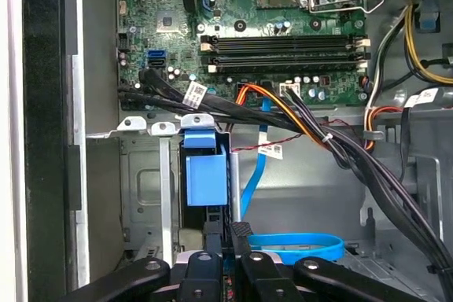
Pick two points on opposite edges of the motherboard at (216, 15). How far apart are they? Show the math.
Real span ≈ 24.4 cm
Edge pixels: (118, 15), (364, 15)
Span in pixels = 364 - 118 = 246 px
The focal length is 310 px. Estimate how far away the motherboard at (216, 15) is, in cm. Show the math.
Distance = focal length × real span / span in pixels = 310 × 24.4 / 246 = 30.7 cm
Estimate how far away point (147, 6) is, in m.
0.309
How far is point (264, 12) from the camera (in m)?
0.311
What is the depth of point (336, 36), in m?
0.303
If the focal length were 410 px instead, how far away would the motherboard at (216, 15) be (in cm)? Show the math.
Distance = focal length × real span / span in pixels = 410 × 24.4 / 246 = 40.7 cm
